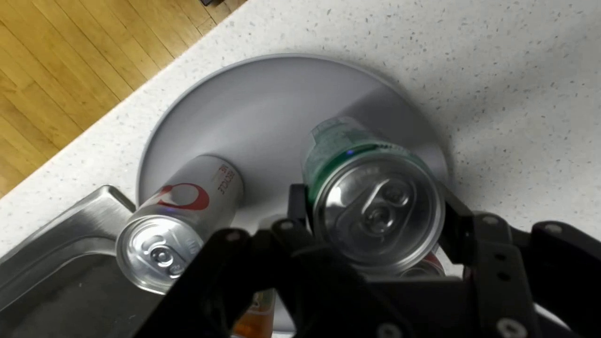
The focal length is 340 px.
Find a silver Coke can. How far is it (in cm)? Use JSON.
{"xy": [188, 209], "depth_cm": 20.1}
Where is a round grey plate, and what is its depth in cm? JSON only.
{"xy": [242, 118], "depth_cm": 27.6}
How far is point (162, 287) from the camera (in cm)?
20.3
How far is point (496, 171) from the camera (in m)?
0.302
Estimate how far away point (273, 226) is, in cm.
12.2
